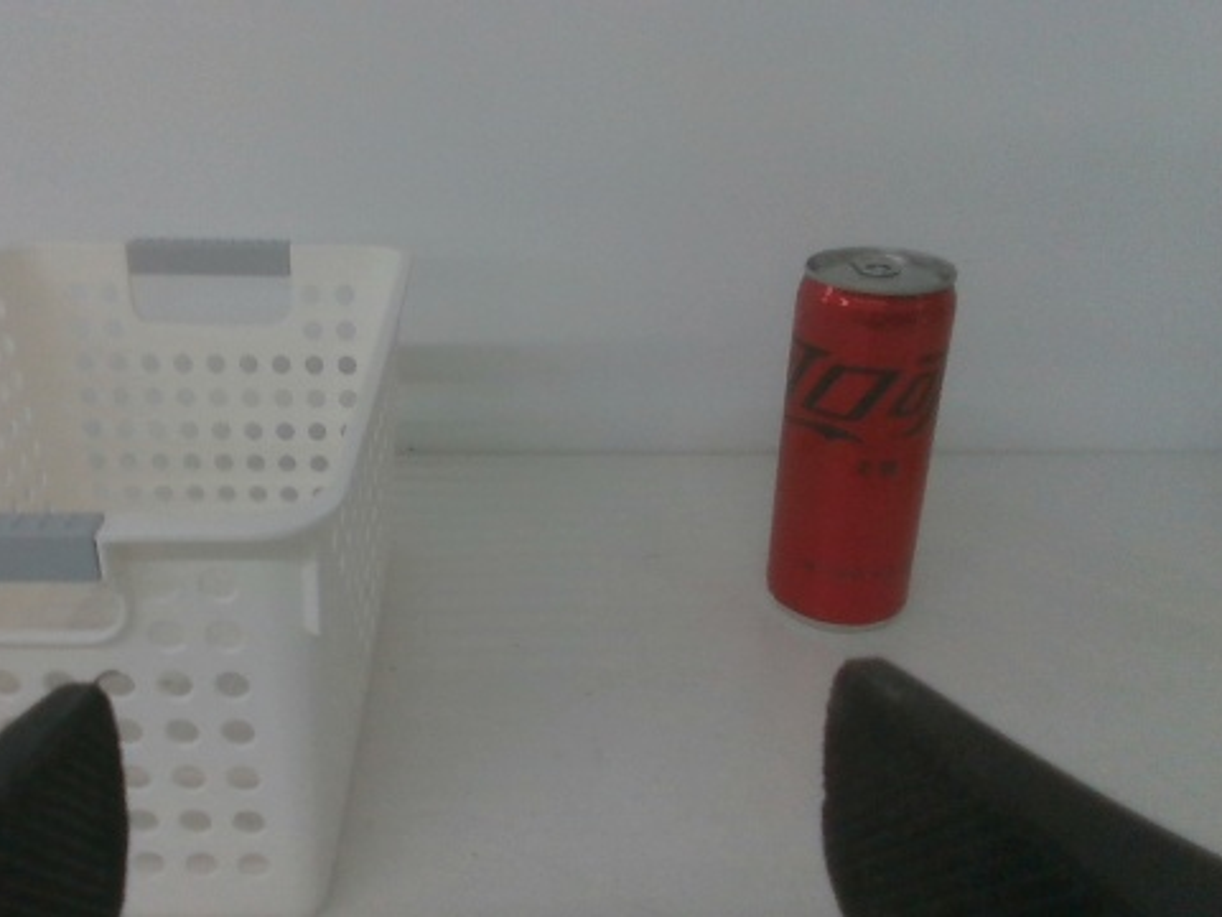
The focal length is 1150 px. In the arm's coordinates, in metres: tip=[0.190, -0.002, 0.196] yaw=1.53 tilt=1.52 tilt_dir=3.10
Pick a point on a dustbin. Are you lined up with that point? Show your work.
Dustbin: pixel (235, 406)
Going straight down, the gripper lands: below the image
Gap right in the image ≈ -0.099 m
Gap up in the image ≈ 0.407 m
Image right, in the arm's axes = (cos(yaw), sin(yaw)) = (cos(1.53), sin(1.53)) = (0.041, 0.999)
Image up, in the arm's axes = (-sin(yaw), cos(yaw)) = (-0.999, 0.041)
Move = gap right · image right + gap up · image up = -0.099 · (0.041, 0.999) + 0.407 · (-0.999, 0.041) = (-0.411, -0.082) m
Target = tip + move = (0.190, -0.002) + (-0.411, -0.082) = (-0.221, -0.084) m
Distance to move = √((-0.411)² + (-0.082)²) = 0.419 m
Lined up (within 0.02 m)? 0.419 ≥ 0.02, so no
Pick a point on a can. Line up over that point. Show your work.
Can: pixel (861, 436)
Going straight down, the gripper lands: below the image
Gap right in the image ≈ 0.151 m
Gap up in the image ≈ 0.290 m
Image right, in the arm's axes = (cos(yaw), sin(yaw)) = (cos(1.53), sin(1.53)) = (0.041, 0.999)
Image up, in the arm's axes = (-sin(yaw), cos(yaw)) = (-0.999, 0.041)
Move = gap right · image right + gap up · image up = 0.151 · (0.041, 0.999) + 0.290 · (-0.999, 0.041) = (-0.284, 0.163) m
Target = tip + move = (0.190, -0.002) + (-0.284, 0.163) = (-0.094, 0.161) m
Distance to move = √((-0.284)² + 0.163²) = 0.327 m
Lined up already (within 0.02 m)? 0.327 ≥ 0.02, so no
